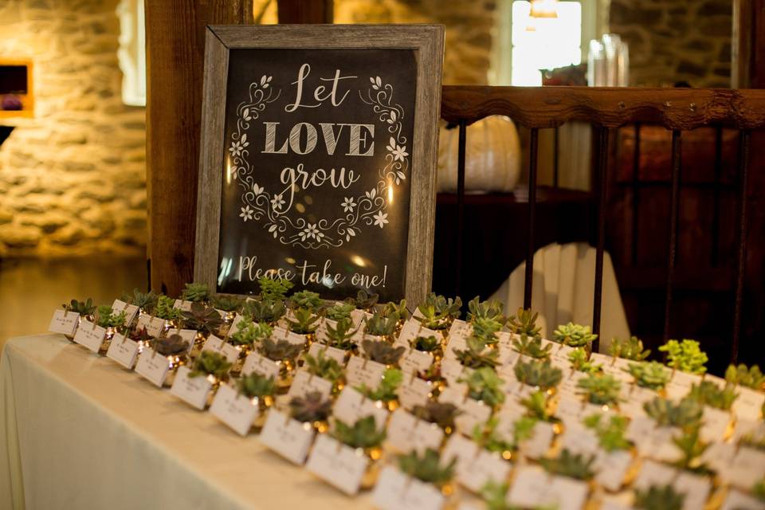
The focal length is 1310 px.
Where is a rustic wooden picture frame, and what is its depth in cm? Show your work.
Pixel: (330, 41)
Edge pixels: (203, 127), (437, 127)
Apparent size = 437 - 203 = 234 px
True size ~ 45.9 cm
Depth = focal length * true size / apparent size = 1310 * 45.9 / 234 = 257.0 cm
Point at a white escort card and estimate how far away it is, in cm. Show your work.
Pixel: (337, 464)
Edge pixels: (313, 446), (360, 480)
Apparent size = sqrt((360 - 313)**2 + (480 - 446)**2) = 58 px
True size ~ 7.7 cm
Depth = focal length * true size / apparent size = 1310 * 7.7 / 58 = 173.9 cm
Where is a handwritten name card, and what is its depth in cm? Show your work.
Pixel: (287, 437)
Edge pixels: (265, 420), (307, 453)
Apparent size = sqrt((307 - 265)**2 + (453 - 420)**2) = 53 px
True size ~ 7.3 cm
Depth = focal length * true size / apparent size = 1310 * 7.3 / 53 = 180.4 cm
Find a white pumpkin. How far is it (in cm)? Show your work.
Pixel: (481, 156)
Edge pixels: (438, 170), (519, 143)
Apparent size = sqrt((519 - 438)**2 + (170 - 143)**2) = 85 px
True size ~ 25.5 cm
Depth = focal length * true size / apparent size = 1310 * 25.5 / 85 = 393.0 cm
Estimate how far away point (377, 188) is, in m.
2.536
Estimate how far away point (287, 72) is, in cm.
259.5
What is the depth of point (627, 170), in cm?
447.1
